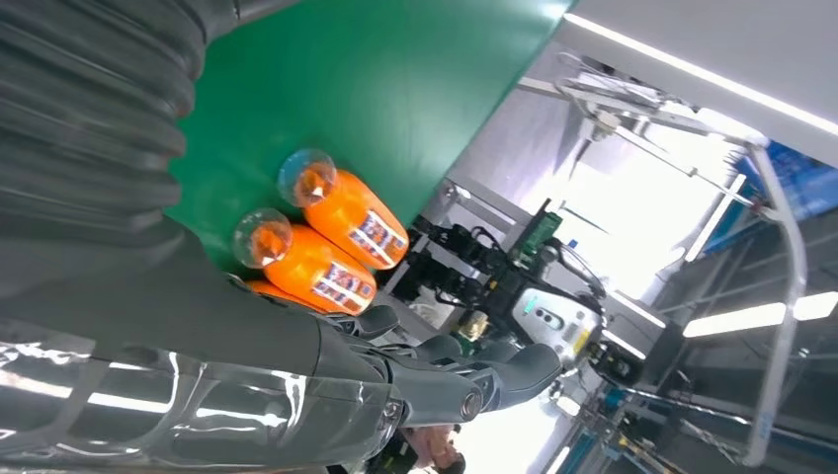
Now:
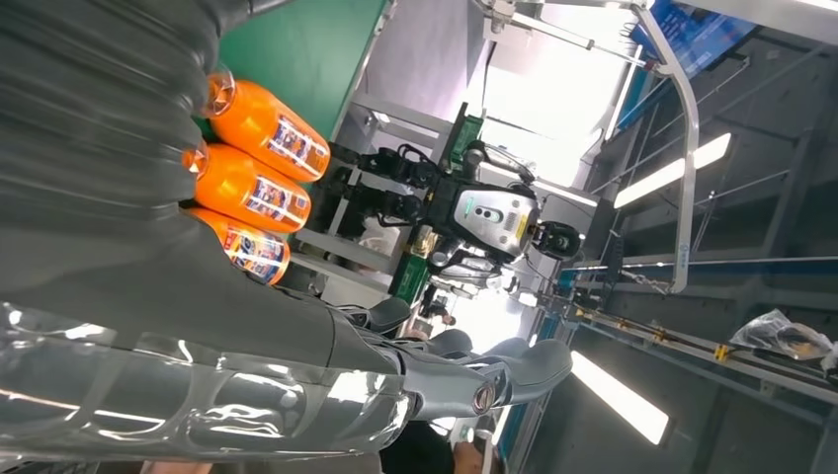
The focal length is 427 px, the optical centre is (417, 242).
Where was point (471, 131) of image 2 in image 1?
[549, 226]
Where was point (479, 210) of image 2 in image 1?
[540, 312]
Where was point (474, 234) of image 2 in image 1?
[530, 335]
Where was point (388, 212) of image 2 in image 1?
[447, 289]
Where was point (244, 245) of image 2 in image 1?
hidden
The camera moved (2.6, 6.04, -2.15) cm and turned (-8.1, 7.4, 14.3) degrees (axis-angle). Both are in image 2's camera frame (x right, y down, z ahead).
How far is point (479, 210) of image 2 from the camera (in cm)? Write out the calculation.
Match in image 1: (540, 312)
Lens distortion: small
With the camera's turn undone = (540, 312) rotated by (8.1, -7.4, -14.3) degrees = (487, 226)
Parallax in y = 226 − 210 = 16 px
Pixels from centre = 226 − 242 = -16 px
Depth = (focal length × move down − pixels from centre × move ahead) ÷ parallax = (427 × 6.04 − (-16) × (-2.15)) ÷ 16 = (2579.08 − 34.4) ÷ 16 = 2544.68 ÷ 16 = 159.0 cm
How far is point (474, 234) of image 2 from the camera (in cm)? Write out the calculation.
Match in image 1: (530, 335)
Lens distortion: small
With the camera's turn undone = (530, 335) rotated by (8.1, -7.4, -14.3) degrees = (483, 250)
Parallax in y = 250 − 234 = 16 px
Pixels from centre = 250 − 242 = 8 px
Depth = (focal length × move down − pixels from centre × move ahead) ÷ parallax = (427 × 6.04 − 8 × (-2.15)) ÷ 16 = (2579.08 − (-17.2)) ÷ 16 = 2596.28 ÷ 16 = 162.3 cm
